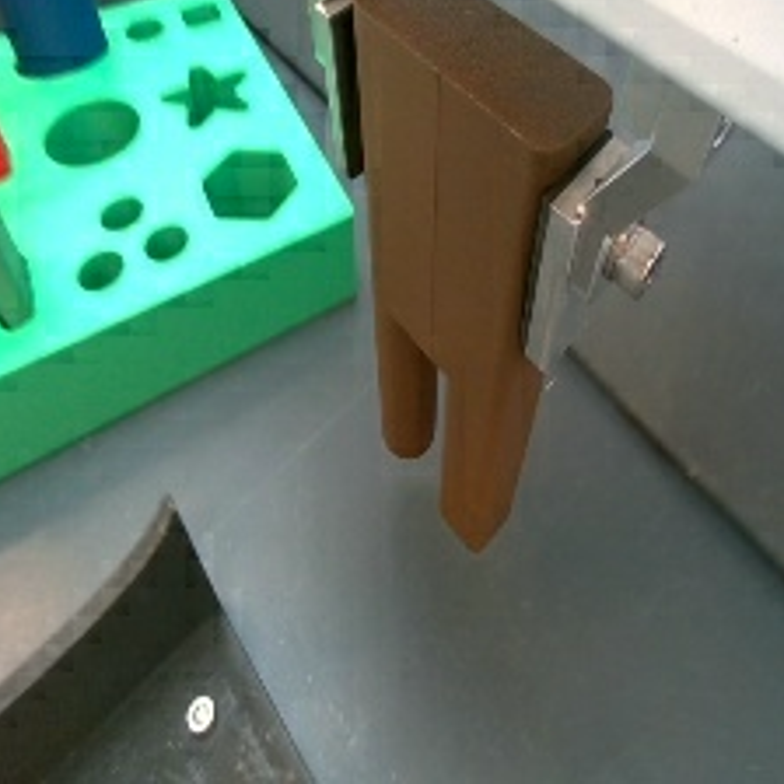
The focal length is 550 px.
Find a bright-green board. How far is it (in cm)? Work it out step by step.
Pixel: (173, 211)
Opposite edges: (37, 83), (187, 376)
Size in the image = sqrt((187 - 37)^2 + (376 - 83)^2) = 329 px
Physical size: about 18.1 cm
Distance = focal length * physical size / size in the image = 550 * 18.1 / 329 = 30.3 cm
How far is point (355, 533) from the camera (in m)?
0.262
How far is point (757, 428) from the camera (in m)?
0.266
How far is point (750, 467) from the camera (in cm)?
26.7
